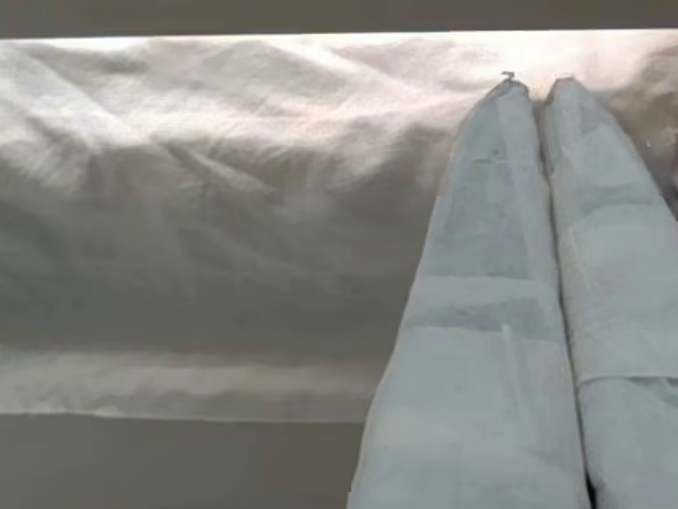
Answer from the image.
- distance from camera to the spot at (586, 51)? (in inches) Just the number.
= 30.1
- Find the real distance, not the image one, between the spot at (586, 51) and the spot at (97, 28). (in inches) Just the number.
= 15.2
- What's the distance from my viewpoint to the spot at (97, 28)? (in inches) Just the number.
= 22.0
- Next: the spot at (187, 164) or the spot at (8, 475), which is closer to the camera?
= spot at (187, 164)
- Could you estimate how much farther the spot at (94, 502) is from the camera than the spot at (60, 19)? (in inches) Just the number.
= 20.2
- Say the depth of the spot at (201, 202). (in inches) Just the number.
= 32.5
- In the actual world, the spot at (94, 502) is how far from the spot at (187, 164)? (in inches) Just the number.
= 16.7
